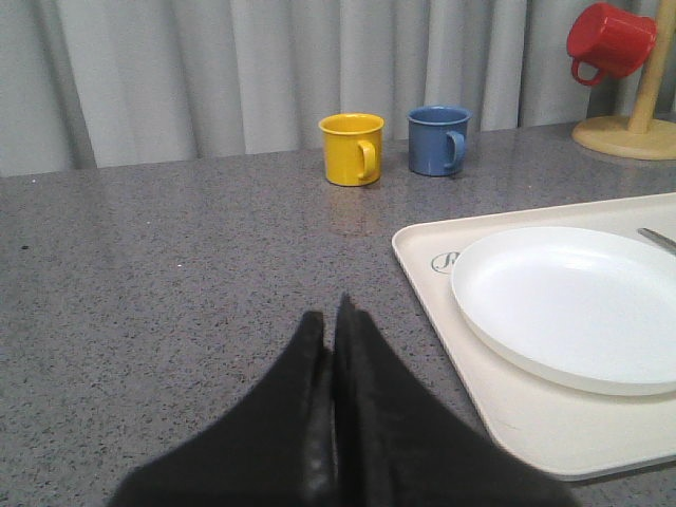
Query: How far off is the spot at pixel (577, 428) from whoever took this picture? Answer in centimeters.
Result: The depth is 29.2cm.
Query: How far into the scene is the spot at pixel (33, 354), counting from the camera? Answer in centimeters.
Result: 37.3cm, roughly.
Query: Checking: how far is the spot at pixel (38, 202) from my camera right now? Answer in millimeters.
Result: About 619mm from the camera.
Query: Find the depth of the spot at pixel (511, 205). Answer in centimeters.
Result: Roughly 55.3cm.
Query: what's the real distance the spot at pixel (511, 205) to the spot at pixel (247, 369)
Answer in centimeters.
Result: Around 34.1cm.
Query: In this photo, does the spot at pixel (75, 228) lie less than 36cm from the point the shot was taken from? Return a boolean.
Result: False
